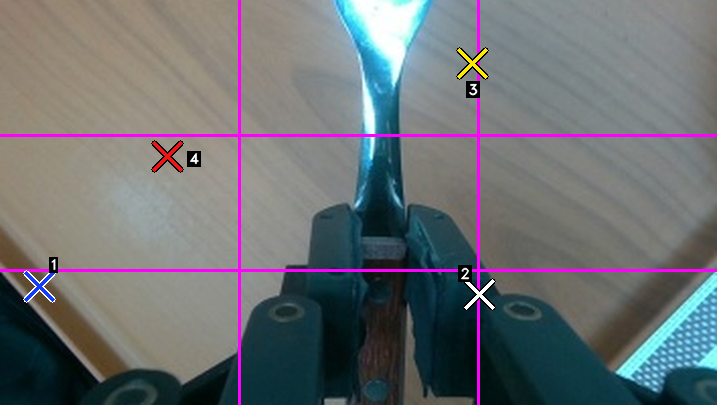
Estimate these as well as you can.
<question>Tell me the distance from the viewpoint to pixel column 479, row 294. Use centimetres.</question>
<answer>7.6</answer>
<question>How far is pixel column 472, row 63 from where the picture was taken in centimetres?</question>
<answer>16.3</answer>
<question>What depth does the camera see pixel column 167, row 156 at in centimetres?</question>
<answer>18.7</answer>
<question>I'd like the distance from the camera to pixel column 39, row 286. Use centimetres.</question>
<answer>19.0</answer>
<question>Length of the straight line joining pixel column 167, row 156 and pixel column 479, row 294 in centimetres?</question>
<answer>15.6</answer>
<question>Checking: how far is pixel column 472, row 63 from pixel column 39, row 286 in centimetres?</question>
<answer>20.6</answer>
